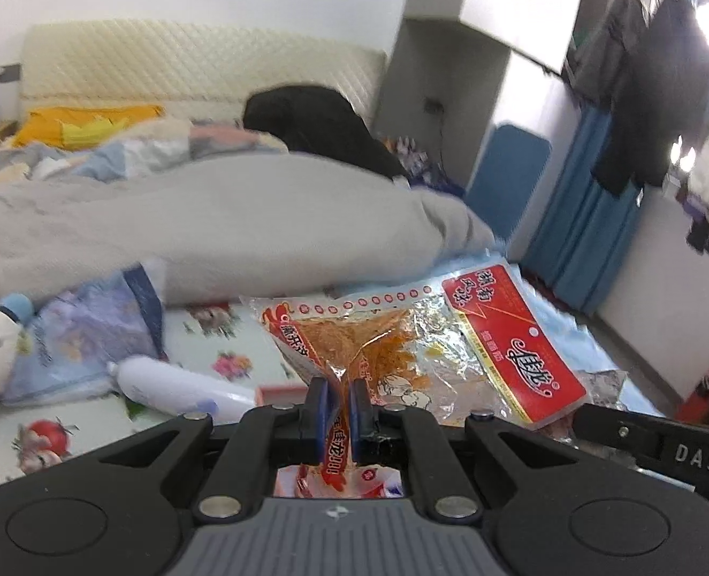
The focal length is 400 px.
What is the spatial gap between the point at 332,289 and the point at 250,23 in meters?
1.584

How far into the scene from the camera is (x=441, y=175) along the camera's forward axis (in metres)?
2.096

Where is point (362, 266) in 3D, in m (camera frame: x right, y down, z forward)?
(0.015, -0.041, 0.771)

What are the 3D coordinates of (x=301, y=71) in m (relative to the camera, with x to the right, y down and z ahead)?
(-0.252, -1.065, 1.756)

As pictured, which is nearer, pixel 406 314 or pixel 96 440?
pixel 406 314

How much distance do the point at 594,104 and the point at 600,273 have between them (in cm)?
115.9

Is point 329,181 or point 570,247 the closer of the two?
point 329,181

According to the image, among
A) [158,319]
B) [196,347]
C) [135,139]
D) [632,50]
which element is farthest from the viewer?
[632,50]

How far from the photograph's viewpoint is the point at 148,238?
60.7 cm

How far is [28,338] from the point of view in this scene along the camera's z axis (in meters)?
0.373

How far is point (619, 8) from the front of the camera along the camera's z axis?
1.011 meters

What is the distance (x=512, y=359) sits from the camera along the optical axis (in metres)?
0.199

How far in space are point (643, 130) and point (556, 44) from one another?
92.8 cm

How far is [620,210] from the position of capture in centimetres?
190.7

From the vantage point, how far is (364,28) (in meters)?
1.789

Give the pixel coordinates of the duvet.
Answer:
(190, 225)

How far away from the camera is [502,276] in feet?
0.756

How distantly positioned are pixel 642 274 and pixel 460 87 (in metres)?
1.509
